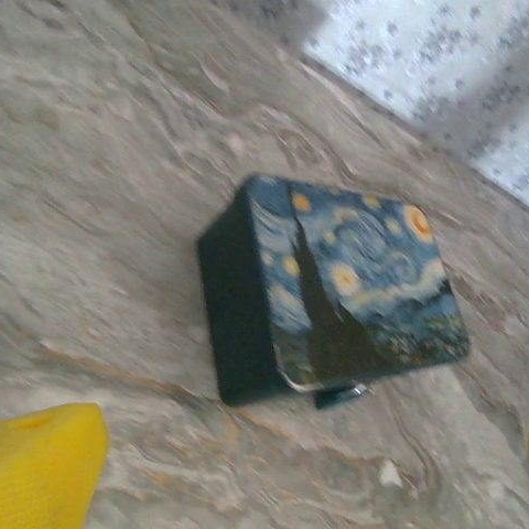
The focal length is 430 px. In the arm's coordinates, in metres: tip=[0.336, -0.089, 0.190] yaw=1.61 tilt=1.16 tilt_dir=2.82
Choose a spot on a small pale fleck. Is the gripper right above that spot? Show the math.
Small pale fleck: at (390, 475)
Going straight down, the gripper lands at: (87, 488)
Offset right in the picture ≈ 0.211 m
Offset up in the picture ≈ 0.022 m
Picture right, in the arm's axes = (cos(yaw), sin(yaw)) = (cos(1.61), sin(1.61)) = (-0.039, 0.999)
Picture up, in the arm's axes = (-sin(yaw), cos(yaw)) = (-0.999, -0.039)
Move = offset right * picture right + offset up * picture up = 0.211 * (-0.039, 0.999) + 0.022 * (-0.999, -0.039) = (-0.030, 0.210) m
Target = tip + move = (0.336, -0.089) + (-0.030, 0.210) = (0.306, 0.121) m
Distance to move = sqrt((-0.030)^2 + 0.210^2) = 0.212 m
Lined up (within 0.02 m)? 0.212 >= 0.02, so no
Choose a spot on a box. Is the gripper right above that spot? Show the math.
Box: at (338, 287)
Going straight down, the gripper lands at: (87, 488)
Offset right in the picture ≈ 0.095 m
Offset up in the picture ≈ 0.110 m
Picture right, in the arm's axes = (cos(yaw), sin(yaw)) = (cos(1.61), sin(1.61)) = (-0.039, 0.999)
Picture up, in the arm's axes = (-sin(yaw), cos(yaw)) = (-0.999, -0.039)
Move = offset right * picture right + offset up * picture up = 0.095 * (-0.039, 0.999) + 0.110 * (-0.999, -0.039) = (-0.114, 0.091) m
Target = tip + move = (0.336, -0.089) + (-0.114, 0.091) = (0.222, 0.002) m
Distance to move = sqrt((-0.114)^2 + 0.091^2) = 0.146 m
Lined up (within 0.02 m)? 0.146 >= 0.02, so no
